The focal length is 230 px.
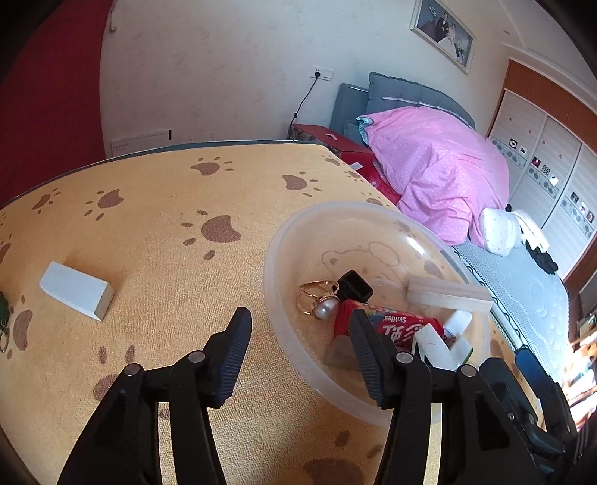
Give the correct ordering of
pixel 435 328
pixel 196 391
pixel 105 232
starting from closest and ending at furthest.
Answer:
pixel 196 391
pixel 435 328
pixel 105 232

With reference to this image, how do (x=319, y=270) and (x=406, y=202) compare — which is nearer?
(x=319, y=270)

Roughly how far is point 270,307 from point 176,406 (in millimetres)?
91

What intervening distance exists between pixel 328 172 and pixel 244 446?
38.0 cm

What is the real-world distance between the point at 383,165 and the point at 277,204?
114.5cm

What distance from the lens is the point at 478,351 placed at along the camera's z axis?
14.7cm

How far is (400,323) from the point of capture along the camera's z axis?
0.152 meters

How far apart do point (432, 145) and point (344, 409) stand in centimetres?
121.0

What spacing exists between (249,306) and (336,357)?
0.075 meters

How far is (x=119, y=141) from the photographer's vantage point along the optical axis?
0.949 m

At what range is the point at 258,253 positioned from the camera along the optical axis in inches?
8.25

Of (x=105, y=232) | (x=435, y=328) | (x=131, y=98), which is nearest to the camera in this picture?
(x=435, y=328)

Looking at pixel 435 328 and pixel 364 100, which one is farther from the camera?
pixel 364 100

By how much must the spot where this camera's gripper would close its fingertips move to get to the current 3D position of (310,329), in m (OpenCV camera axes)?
(0.009, 0.023, 0.037)

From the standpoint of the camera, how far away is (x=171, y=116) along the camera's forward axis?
102.9 centimetres

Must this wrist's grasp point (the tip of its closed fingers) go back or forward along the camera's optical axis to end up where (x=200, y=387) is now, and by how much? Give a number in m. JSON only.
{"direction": "back", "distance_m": 0.068}

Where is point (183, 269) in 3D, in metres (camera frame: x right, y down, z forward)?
(-0.098, 0.013, 0.178)

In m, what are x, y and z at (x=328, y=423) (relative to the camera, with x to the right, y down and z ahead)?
(0.020, 0.112, 0.120)

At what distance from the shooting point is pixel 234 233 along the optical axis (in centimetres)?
22.0

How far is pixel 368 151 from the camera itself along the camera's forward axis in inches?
46.51

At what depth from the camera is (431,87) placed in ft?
4.942

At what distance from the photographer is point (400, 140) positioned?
1.080 metres

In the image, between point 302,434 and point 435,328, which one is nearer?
point 302,434

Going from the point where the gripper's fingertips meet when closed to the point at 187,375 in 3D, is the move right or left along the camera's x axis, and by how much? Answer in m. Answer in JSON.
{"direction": "left", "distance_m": 0.038}

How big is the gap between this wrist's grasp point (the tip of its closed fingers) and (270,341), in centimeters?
4.2

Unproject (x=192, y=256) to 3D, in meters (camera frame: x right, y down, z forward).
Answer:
(-0.094, 0.003, 0.189)

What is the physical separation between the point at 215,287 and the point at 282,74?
1487 millimetres
